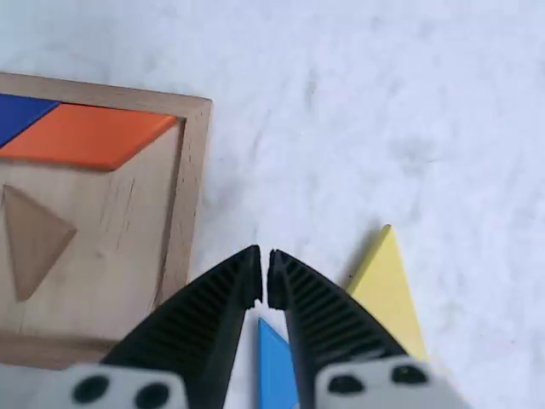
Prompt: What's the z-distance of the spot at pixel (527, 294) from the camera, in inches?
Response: 7.1 in, roughly.

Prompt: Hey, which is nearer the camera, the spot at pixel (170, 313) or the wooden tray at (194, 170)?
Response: Pretty sure it's the spot at pixel (170, 313).

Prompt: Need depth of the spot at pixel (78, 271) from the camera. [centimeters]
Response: 17.2 cm from the camera.

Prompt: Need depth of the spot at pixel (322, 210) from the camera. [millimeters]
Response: Close to 181 mm.

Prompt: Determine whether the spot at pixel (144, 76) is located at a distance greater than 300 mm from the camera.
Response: No

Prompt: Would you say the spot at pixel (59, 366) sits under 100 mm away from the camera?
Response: No

